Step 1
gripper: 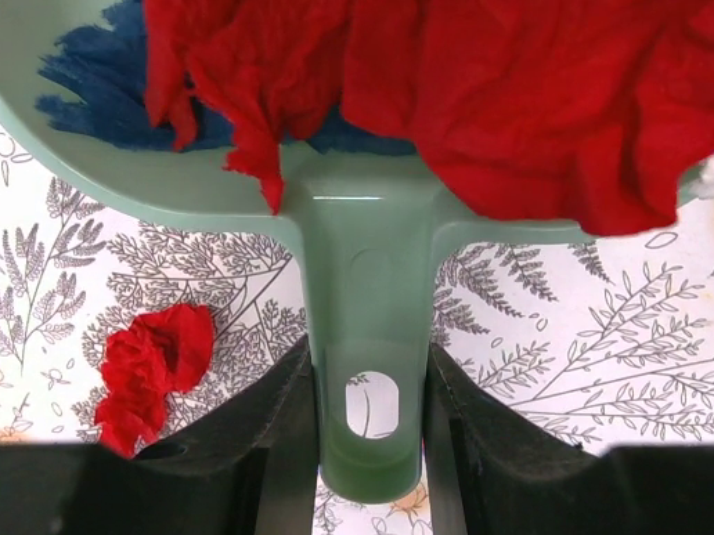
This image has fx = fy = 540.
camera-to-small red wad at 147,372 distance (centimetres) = 19
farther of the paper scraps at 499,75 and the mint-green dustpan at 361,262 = mint-green dustpan
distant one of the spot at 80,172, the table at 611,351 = table at 611,351
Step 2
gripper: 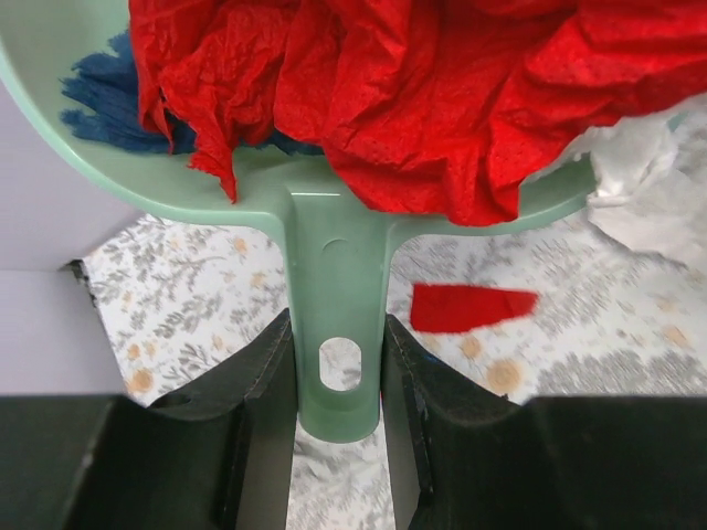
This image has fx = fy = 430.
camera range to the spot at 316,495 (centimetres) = 45
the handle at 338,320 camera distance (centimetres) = 12
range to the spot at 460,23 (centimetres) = 8
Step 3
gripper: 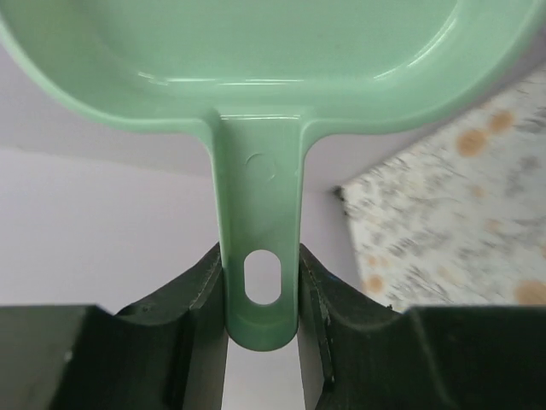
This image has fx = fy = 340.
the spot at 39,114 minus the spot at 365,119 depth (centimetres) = 29
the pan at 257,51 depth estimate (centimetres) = 11
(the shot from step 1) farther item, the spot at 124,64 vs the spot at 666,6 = spot at 124,64
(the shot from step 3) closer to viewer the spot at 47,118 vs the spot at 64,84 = spot at 64,84
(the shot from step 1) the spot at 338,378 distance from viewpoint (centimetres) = 11
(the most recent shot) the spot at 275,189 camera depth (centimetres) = 10
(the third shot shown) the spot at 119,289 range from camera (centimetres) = 42
